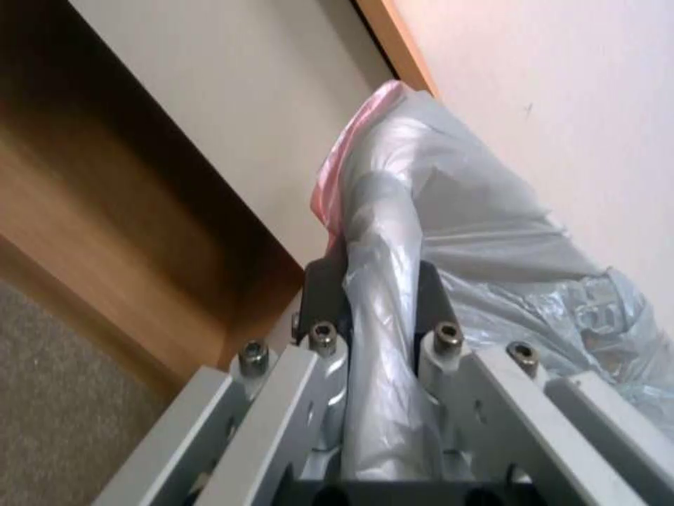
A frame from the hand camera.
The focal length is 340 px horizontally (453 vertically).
Input: How far does the point at [356, 221] lie from the point of view of this shot? Reply in plain English.
Output: From the lens, the point at [356, 221] is about 122mm away.
Input: At what distance from the camera does the point at [318, 435] appear? Reply in plain English.
Output: The distance between the camera and the point at [318, 435] comes out to 96mm.
Input: Need the farther of the point at [174, 455] and the point at [324, 65] from the camera. Reply in plain English.
Output: Comparing how far the point at [174, 455] and the point at [324, 65] are from the camera, the farther is the point at [324, 65].
Input: is the camera less than 200mm away from the point at [350, 204]
Return a boolean.
Output: true
Input: distance from camera to the point at [593, 140]? Reply in plain English.
Output: The point at [593, 140] is at a depth of 576mm.
Input: In the actual world, the point at [189, 258] is how far from the point at [593, 140]? Reply in plain English.
Output: Taking depth into account, the point at [189, 258] and the point at [593, 140] are 662mm apart.
Input: What's the depth of the point at [189, 258] in this frame? Reply in plain English.
Output: Measured from the camera, the point at [189, 258] is 490mm away.
